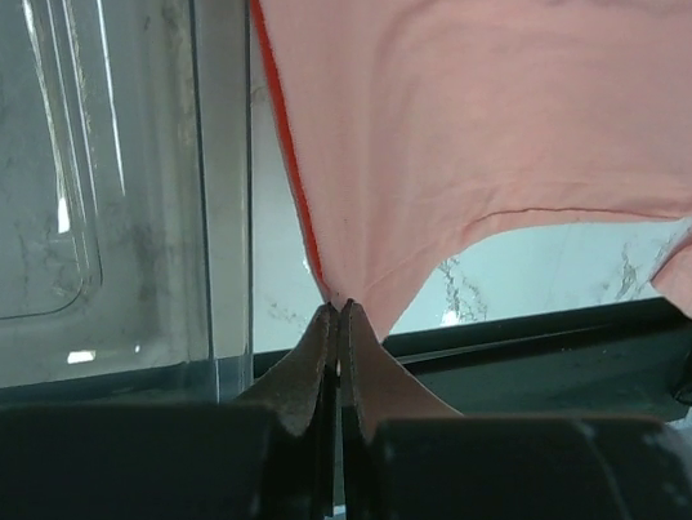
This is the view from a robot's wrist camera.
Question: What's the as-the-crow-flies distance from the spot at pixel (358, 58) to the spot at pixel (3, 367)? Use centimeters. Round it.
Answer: 23 cm

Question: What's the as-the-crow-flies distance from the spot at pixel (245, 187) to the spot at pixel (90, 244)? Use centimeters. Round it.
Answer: 8 cm

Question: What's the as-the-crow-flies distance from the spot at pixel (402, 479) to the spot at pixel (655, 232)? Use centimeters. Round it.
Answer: 40 cm

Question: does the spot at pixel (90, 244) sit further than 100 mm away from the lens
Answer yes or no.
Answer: yes

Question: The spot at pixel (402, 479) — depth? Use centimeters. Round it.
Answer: 3 cm

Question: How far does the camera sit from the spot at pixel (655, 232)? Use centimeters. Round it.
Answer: 36 cm

